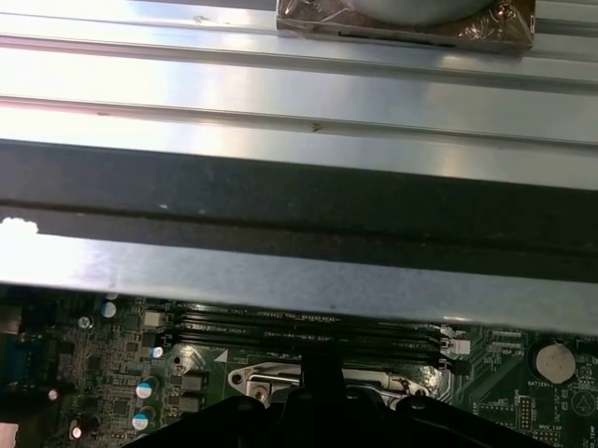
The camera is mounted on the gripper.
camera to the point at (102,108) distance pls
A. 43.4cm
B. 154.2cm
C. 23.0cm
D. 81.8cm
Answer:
C. 23.0cm
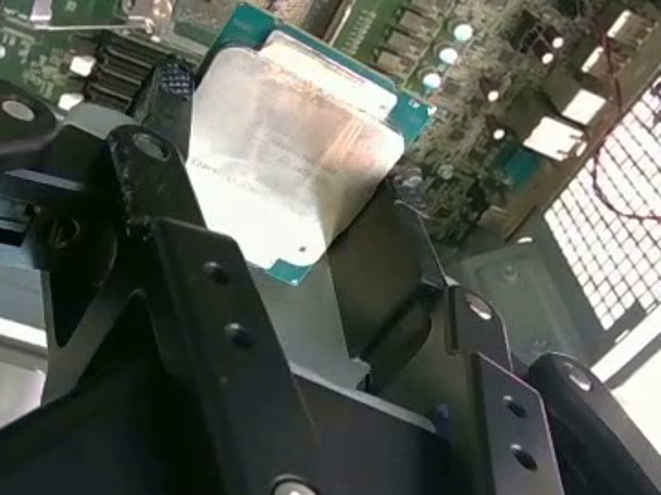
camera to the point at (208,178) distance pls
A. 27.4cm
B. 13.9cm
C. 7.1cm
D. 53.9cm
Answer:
B. 13.9cm
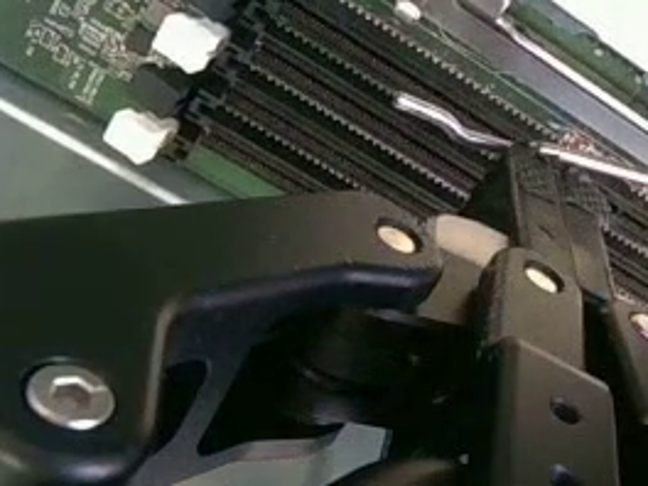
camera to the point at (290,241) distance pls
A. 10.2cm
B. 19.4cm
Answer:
A. 10.2cm
